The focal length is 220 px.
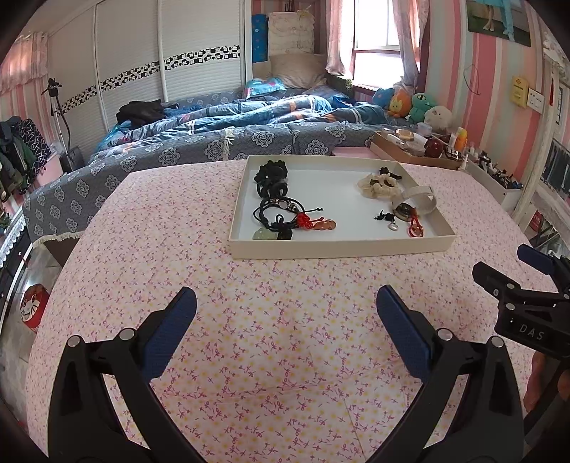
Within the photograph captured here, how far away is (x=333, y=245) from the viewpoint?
25.4cm

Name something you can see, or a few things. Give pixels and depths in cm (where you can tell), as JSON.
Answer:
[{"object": "red-knot pendant", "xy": [313, 222], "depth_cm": 30.9}, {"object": "shallow white tray", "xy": [338, 249], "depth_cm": 25.9}, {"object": "cream scrunchie", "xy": [377, 185], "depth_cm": 35.8}, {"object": "white band", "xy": [423, 199]}]

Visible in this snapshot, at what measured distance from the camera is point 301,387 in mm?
158

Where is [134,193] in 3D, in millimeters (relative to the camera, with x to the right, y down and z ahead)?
(-320, -72, 386)

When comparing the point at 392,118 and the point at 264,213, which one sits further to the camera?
the point at 392,118

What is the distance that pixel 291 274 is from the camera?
0.25 meters

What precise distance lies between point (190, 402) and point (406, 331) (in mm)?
189

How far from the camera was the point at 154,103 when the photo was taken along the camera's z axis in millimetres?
1703

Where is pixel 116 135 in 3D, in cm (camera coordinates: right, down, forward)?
(-149.2, -81.8, 139.1)

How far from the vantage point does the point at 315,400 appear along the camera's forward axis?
0.484ft

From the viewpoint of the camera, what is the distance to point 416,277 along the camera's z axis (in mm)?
246

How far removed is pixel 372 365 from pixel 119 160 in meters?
0.95

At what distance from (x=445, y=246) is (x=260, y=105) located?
1452 mm

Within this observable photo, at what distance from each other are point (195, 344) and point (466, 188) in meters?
0.66

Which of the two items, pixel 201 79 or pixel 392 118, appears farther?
pixel 201 79

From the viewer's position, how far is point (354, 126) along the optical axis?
2.635ft

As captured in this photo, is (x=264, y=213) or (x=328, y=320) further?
(x=264, y=213)

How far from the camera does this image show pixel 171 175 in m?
0.43
